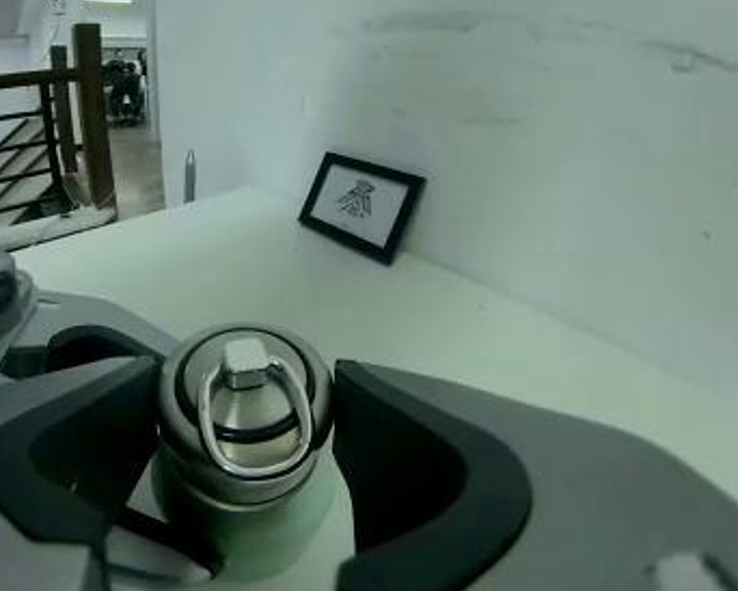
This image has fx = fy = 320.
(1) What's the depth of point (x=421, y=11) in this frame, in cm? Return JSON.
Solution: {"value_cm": 28.7}
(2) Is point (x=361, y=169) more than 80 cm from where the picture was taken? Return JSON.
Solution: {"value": false}
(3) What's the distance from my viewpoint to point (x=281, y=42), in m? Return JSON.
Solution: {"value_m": 0.380}
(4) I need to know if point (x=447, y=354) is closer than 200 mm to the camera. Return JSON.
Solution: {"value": false}
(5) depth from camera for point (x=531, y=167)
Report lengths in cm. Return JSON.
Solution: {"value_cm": 32.4}
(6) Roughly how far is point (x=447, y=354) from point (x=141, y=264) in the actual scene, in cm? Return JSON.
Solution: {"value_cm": 33.8}
